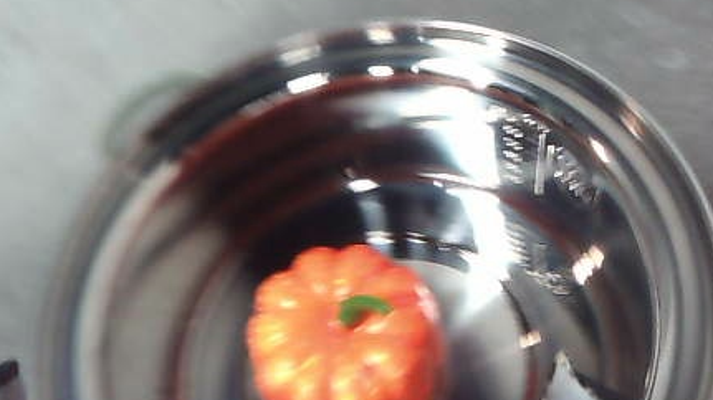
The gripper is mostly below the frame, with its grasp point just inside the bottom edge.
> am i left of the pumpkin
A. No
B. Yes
B
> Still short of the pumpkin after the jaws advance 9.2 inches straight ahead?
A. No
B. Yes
A
